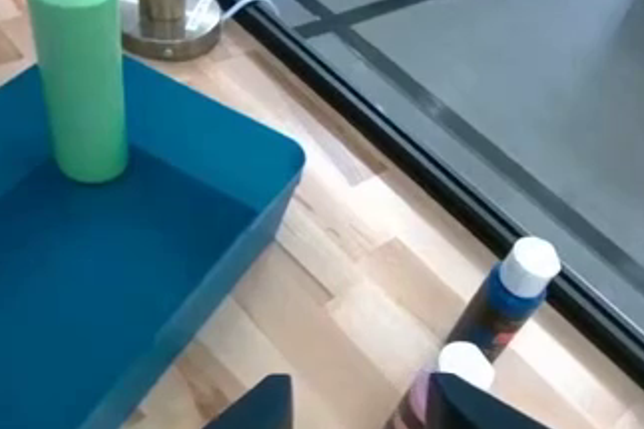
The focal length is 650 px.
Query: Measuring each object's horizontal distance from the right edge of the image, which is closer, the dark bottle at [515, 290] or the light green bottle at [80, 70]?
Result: The dark bottle
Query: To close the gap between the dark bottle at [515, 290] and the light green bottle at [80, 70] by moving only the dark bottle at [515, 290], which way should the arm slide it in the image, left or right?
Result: Left
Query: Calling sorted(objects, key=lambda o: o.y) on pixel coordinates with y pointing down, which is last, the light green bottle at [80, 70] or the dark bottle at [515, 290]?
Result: The dark bottle
